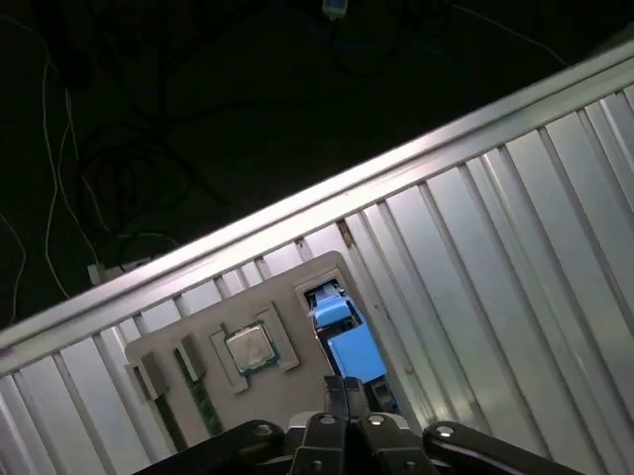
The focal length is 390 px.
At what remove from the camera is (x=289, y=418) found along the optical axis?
336mm

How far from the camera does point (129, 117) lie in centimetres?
117.2

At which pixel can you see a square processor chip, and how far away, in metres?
[248,348], 0.325 metres

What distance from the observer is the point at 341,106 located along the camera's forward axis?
1.185m

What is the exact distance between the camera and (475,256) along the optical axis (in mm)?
348

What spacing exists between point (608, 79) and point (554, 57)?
1.074 m

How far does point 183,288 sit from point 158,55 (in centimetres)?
108.8

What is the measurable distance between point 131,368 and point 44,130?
1.185m

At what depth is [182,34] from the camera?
1172mm

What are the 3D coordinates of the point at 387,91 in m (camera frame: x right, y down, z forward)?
(0.222, -0.468, 1.192)

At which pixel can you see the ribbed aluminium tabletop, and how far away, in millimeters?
(494, 247), 349 millimeters

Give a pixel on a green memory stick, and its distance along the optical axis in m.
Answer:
(196, 393), 0.317 m

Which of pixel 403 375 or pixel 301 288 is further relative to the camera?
pixel 403 375

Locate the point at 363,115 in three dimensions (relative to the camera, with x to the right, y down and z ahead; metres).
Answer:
(0.146, -0.393, 1.187)

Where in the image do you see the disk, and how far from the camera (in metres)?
(349,346), 0.188 metres

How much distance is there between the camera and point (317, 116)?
3.878 ft

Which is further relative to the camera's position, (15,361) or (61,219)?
(61,219)

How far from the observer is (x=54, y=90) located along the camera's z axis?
1.177m

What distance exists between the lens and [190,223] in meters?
1.167

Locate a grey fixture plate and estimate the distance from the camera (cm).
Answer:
(268,297), 33.7 cm

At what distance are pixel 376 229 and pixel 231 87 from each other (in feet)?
3.266

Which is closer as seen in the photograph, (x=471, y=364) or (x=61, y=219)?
(x=471, y=364)
